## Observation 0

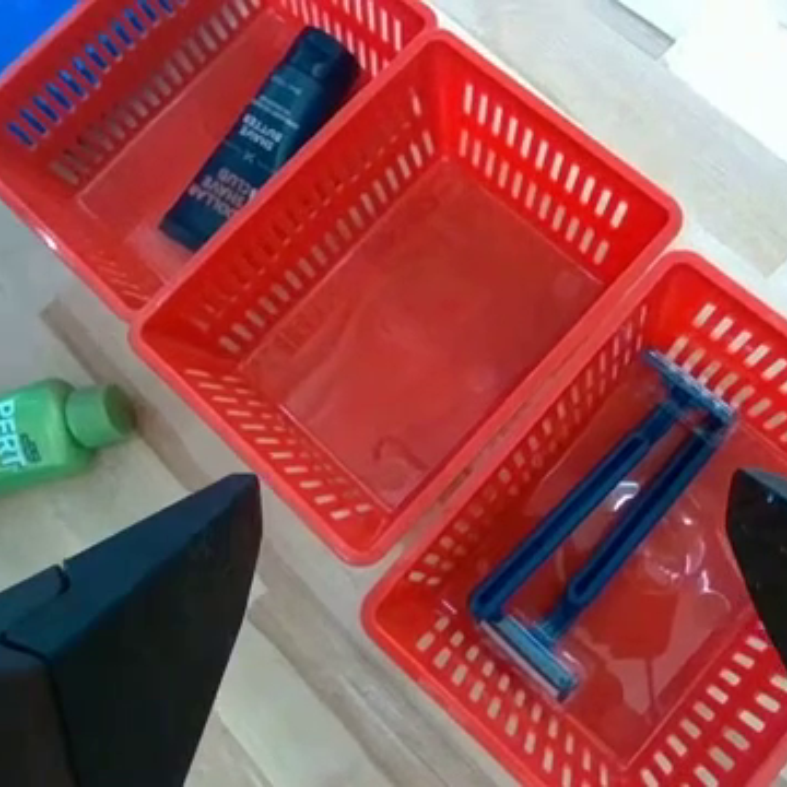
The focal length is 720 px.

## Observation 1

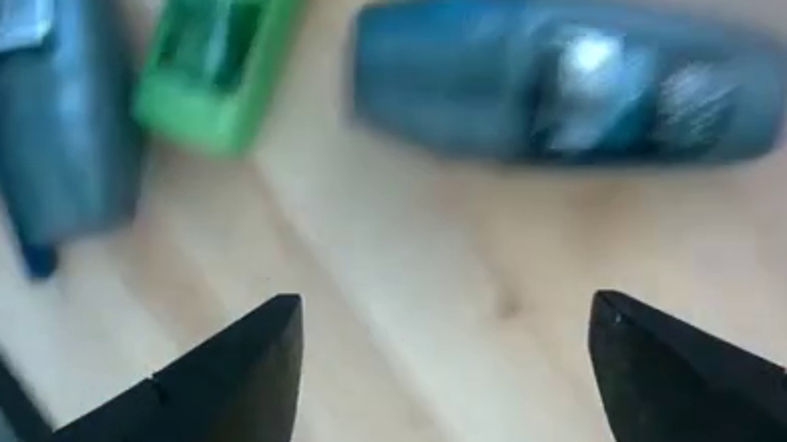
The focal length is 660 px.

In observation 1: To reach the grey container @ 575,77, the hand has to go right.
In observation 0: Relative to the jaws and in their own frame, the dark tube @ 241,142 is 3.7 inches to the left, 1.9 inches up and 8.3 inches forward.
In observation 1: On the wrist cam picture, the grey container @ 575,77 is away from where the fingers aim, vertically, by 1.4 inches up.
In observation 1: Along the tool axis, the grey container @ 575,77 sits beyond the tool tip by 2.0 inches.
